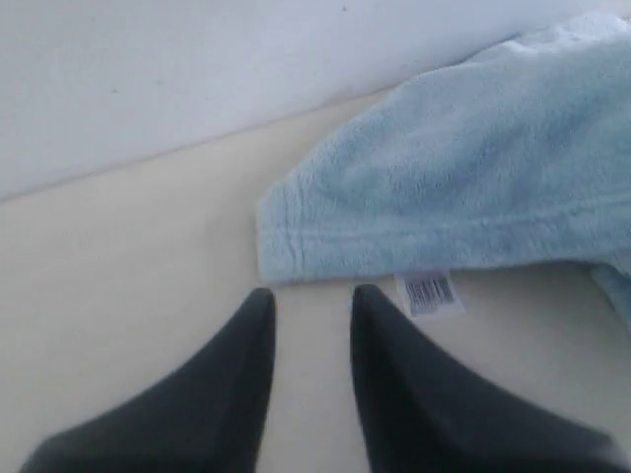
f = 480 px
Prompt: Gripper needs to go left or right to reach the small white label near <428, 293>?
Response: right

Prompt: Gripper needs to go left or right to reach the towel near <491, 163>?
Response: right

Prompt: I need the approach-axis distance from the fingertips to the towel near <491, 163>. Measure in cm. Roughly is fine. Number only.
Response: 12

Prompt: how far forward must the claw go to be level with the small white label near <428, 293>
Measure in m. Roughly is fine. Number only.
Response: 0.11

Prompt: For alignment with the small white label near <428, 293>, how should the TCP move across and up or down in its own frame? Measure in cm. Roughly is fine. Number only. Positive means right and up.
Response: 5, -5

